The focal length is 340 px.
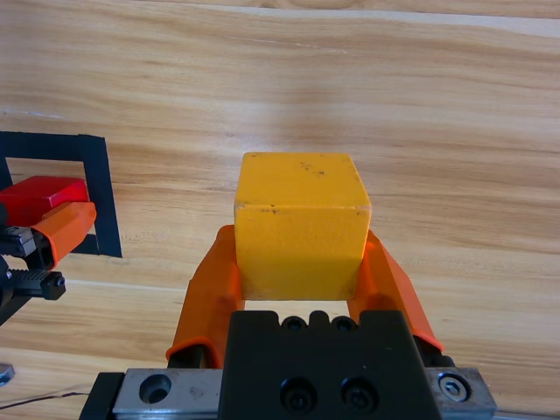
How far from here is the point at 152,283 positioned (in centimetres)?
30.1

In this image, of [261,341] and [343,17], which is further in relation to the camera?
[343,17]

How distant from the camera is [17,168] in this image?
0.264m

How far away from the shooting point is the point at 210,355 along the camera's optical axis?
0.089 m

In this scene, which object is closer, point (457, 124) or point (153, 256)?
point (457, 124)

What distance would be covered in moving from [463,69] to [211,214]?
201 mm

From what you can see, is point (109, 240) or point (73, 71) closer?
point (73, 71)

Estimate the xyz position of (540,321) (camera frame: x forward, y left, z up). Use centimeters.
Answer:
(29.3, -22.5, -9.0)

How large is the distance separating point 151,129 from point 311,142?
11.5 cm

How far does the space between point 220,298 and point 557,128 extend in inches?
9.94

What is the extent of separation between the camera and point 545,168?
0.782 feet

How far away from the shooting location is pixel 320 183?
0.383 feet

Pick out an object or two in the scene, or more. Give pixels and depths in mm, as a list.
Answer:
- yellow cube (302, 223): 109 mm

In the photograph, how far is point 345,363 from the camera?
0.229ft

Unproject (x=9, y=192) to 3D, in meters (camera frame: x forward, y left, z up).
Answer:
(0.234, 0.187, 0.017)

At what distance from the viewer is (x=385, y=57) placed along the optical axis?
0.215 metres

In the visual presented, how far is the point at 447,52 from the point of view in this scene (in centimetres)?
21.2

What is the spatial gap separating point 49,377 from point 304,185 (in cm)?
39.6
